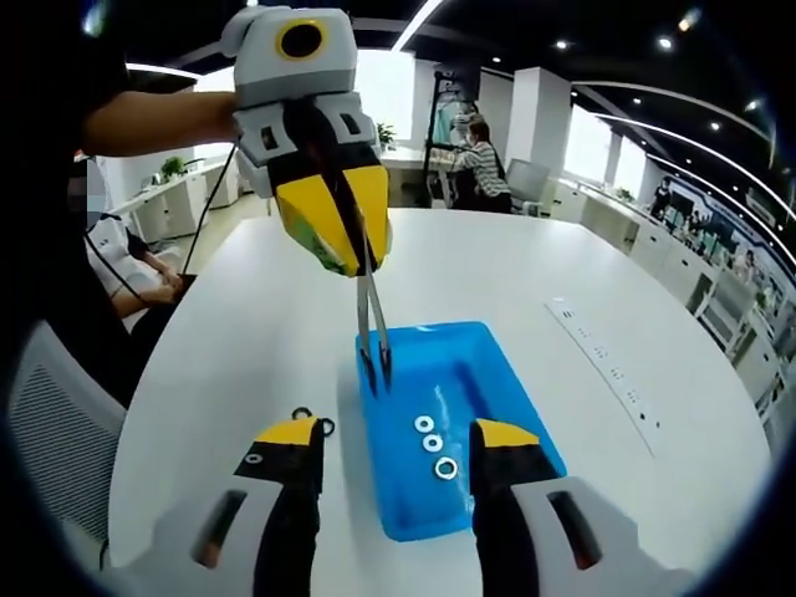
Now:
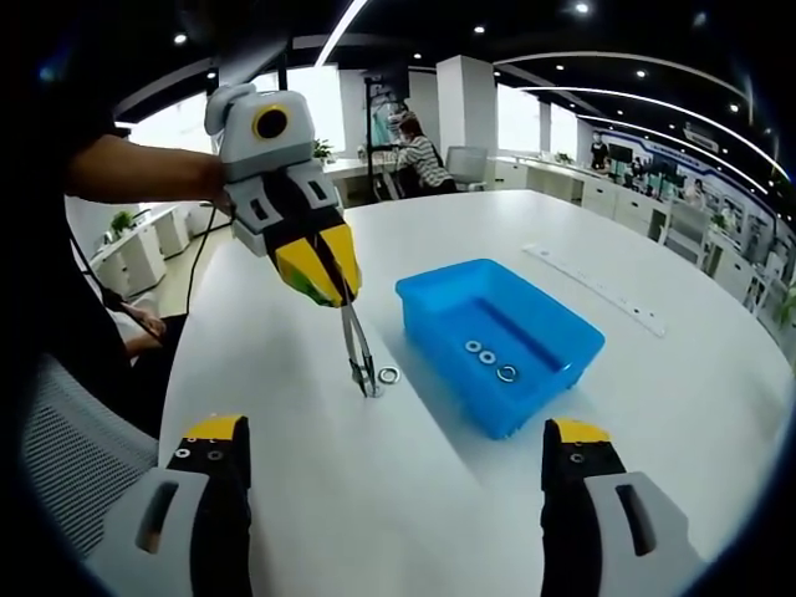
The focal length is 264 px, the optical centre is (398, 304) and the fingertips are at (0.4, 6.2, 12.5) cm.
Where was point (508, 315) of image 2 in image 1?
[483, 394]
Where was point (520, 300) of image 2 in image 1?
[498, 385]
